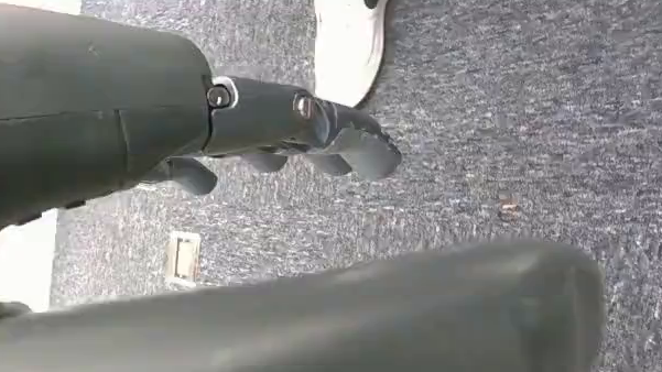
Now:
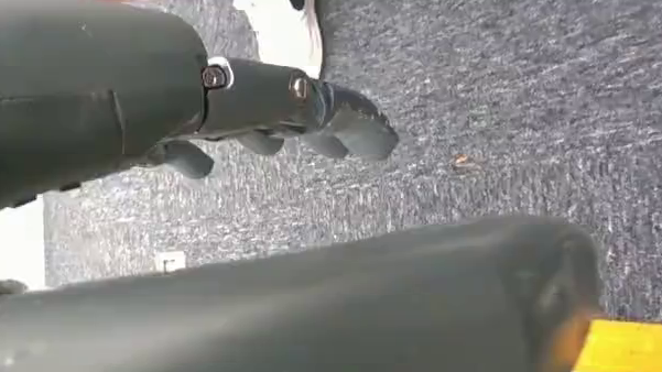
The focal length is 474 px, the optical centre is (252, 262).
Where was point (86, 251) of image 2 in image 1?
[98, 213]
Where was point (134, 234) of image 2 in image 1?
[150, 208]
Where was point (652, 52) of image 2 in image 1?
out of view
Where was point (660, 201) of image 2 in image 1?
out of view
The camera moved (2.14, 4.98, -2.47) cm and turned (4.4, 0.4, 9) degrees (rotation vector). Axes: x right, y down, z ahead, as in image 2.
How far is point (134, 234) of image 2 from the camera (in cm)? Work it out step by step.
Match in image 1: (150, 208)
Lens distortion: small
With the camera's turn undone = (150, 208) rotated by (-4.4, -0.4, -9) degrees = (143, 261)
Parallax in y = 261 − 234 = 27 px
Pixels from centre = 261 − 262 = -1 px
Depth = (focal length × move down − pixels from centre × move ahead) ÷ parallax = (474 × 4.98 − (-1) × (-2.47)) ÷ 27 = (2360.52 − 2.47) ÷ 27 = 2358.05 ÷ 27 = 87.3 cm
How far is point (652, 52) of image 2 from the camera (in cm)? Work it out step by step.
Match in image 1: out of view, so can't triangulate
Estimated depth ≈ 38.3 cm
